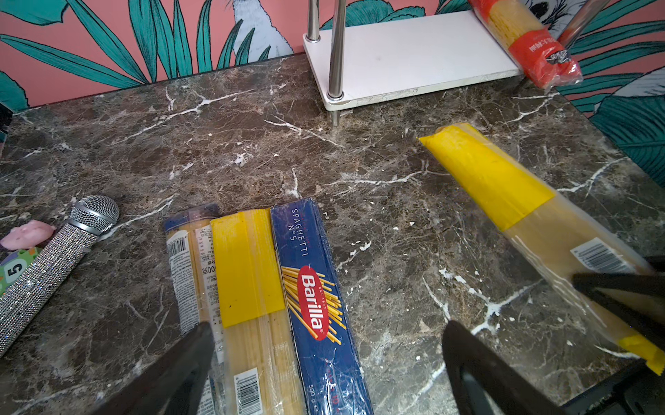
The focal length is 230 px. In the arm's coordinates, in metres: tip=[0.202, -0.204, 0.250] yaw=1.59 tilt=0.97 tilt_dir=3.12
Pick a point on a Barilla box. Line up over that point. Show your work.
Barilla box: pixel (316, 305)
Going straight down, the gripper lands at: (314, 336)
Error right in the image: about 0.002 m
Error up in the image: about 0.032 m
Image right, in the arm's axes = (cos(yaw), sin(yaw)) = (cos(1.59), sin(1.59)) = (-0.019, 1.000)
Image up, in the arm's axes = (-sin(yaw), cos(yaw)) = (-1.000, -0.019)
Move = error right * image right + error up * image up = 0.002 * (-0.019, 1.000) + 0.032 * (-1.000, -0.019) = (-0.032, 0.001) m
Goal = tip + move = (0.202, -0.204) + (-0.032, 0.001) = (0.170, -0.203) m
Distance to move = sqrt((-0.032)^2 + 0.001^2) = 0.032 m
Lined up to begin with (within 0.02 m)? 0.032 >= 0.02, so no
